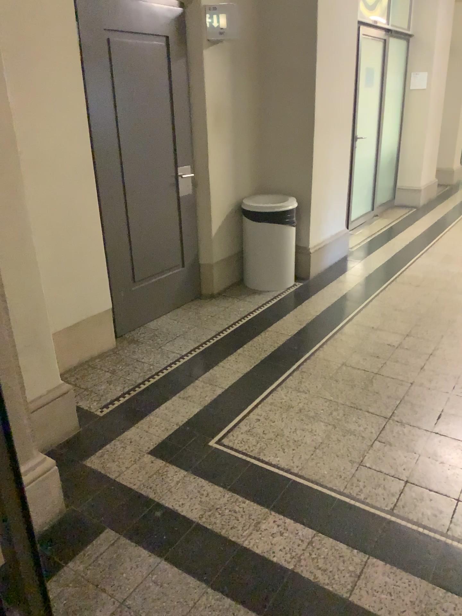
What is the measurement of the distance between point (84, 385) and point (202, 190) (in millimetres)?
1775

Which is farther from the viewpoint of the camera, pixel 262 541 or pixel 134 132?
pixel 134 132

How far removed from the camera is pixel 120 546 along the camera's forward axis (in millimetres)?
1837

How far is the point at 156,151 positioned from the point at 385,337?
6.49 feet

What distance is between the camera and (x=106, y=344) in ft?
10.7

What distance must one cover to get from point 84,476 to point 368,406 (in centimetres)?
142

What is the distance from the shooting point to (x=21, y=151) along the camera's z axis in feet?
8.10

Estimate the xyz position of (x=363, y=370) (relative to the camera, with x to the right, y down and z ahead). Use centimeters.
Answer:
(78, 40, 298)

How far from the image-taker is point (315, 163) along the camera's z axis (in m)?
4.24

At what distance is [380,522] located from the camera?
1.91 meters

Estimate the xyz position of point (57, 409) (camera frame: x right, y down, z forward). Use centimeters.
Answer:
(-80, 50, 236)

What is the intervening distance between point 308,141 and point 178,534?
324cm

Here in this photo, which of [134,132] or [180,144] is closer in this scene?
[134,132]

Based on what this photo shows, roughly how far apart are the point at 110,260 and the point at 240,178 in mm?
1551

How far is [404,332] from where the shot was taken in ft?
11.2

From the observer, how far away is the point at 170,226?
148 inches

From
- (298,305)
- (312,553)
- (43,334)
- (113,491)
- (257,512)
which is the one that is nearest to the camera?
(312,553)

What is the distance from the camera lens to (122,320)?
346cm

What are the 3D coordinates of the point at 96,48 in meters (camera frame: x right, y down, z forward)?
(-0.75, -1.42, 2.86)

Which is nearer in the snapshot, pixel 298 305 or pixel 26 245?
pixel 26 245

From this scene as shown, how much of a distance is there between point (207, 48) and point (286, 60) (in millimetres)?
758

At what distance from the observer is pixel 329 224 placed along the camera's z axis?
4.83 m

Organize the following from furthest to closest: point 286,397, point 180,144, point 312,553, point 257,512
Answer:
point 180,144 > point 286,397 > point 257,512 > point 312,553
